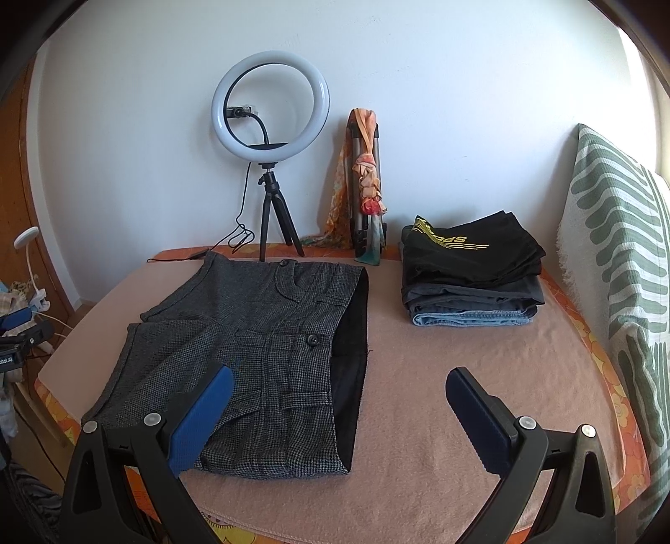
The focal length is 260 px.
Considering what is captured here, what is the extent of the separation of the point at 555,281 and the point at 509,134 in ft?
1.183

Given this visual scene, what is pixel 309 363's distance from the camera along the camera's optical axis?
0.289 meters

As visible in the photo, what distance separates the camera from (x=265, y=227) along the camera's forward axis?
53.6 cm

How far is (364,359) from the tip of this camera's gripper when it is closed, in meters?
0.196

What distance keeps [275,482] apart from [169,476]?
0.213 metres

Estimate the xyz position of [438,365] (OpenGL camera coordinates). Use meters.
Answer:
(0.134, -0.100, -0.315)

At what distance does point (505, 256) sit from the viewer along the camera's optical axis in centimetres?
35.3

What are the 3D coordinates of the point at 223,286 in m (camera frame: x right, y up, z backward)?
(-0.206, 0.005, -0.438)

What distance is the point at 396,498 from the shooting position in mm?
179

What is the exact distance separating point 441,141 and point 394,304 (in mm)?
373

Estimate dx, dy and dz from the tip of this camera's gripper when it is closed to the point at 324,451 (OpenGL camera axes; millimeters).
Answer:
(-12, -104, -64)

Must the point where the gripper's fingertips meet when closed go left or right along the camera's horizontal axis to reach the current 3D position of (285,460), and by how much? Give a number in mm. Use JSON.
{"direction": "left", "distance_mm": 46}

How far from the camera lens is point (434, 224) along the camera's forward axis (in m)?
0.576

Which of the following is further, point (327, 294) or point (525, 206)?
point (525, 206)

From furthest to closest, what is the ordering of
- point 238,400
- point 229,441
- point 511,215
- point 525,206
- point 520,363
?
1. point 525,206
2. point 511,215
3. point 520,363
4. point 238,400
5. point 229,441

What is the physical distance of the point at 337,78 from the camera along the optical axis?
41.8cm

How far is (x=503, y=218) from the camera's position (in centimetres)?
43.1

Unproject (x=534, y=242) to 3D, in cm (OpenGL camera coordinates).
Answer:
(31.1, 7.4, -31.7)

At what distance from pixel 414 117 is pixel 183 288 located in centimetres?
61.5

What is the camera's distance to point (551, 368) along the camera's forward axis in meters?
0.274

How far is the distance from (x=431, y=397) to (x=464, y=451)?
0.264 feet

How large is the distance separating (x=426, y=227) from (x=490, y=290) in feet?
0.696

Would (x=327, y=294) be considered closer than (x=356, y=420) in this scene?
No

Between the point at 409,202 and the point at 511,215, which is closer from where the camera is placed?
the point at 511,215

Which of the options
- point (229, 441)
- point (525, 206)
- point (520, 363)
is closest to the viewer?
point (229, 441)

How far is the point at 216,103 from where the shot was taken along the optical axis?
0.387 m

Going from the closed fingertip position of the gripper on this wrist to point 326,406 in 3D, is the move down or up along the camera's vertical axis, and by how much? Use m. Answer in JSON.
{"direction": "down", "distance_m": 0.083}
